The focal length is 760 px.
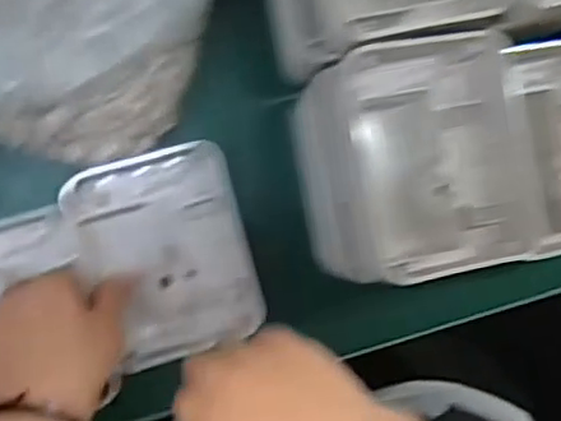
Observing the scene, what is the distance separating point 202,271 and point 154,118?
0.107m

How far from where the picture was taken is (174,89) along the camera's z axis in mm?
483

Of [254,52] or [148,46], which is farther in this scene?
[254,52]

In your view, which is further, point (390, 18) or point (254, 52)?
point (254, 52)

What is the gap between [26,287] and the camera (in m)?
0.411

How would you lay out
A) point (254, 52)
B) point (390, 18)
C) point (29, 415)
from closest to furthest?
point (29, 415), point (390, 18), point (254, 52)

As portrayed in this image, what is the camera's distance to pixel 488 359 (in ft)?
2.824

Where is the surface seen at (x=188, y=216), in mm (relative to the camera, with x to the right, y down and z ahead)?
(-62, 4, 504)

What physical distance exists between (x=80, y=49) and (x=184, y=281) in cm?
16.6

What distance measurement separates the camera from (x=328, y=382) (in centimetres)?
33.8

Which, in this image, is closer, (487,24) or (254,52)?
(487,24)

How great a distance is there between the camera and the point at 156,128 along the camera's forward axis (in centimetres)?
49.1

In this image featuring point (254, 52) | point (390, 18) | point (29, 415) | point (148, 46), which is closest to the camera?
point (29, 415)

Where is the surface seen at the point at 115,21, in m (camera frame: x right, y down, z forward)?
(-0.096, -0.110, 0.435)

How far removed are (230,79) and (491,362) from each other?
19.99 inches

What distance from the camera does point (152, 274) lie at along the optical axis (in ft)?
1.628

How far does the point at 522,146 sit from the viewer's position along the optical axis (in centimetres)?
43.2

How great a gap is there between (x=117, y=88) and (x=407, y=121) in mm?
175

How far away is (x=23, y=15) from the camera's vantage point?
1.403ft

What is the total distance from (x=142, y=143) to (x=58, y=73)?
0.078m

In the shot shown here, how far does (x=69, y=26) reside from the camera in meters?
0.434

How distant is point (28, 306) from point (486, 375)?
2.017 ft

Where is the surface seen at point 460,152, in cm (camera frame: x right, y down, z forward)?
(10.5, -3.4, 44.5)
